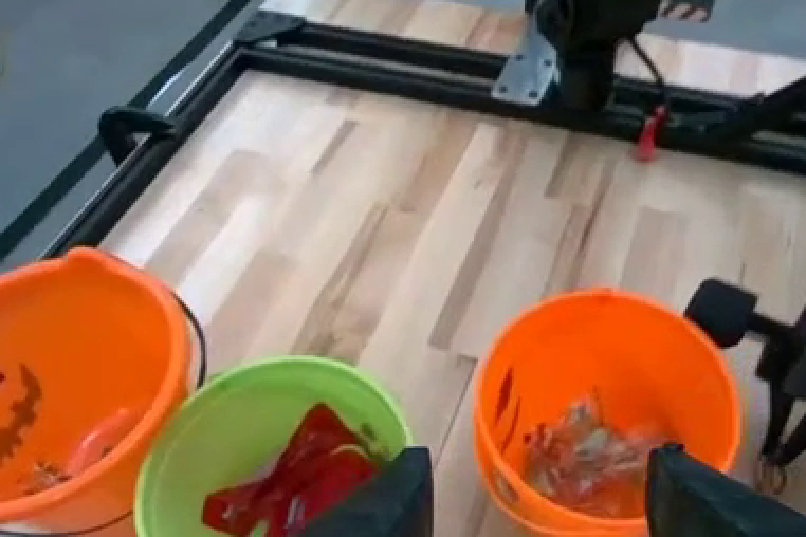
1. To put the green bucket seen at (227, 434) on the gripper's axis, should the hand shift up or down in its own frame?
down
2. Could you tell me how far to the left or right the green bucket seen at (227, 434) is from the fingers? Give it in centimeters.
16.4 to the left
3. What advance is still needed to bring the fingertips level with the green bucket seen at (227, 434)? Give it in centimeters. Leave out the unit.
27.6
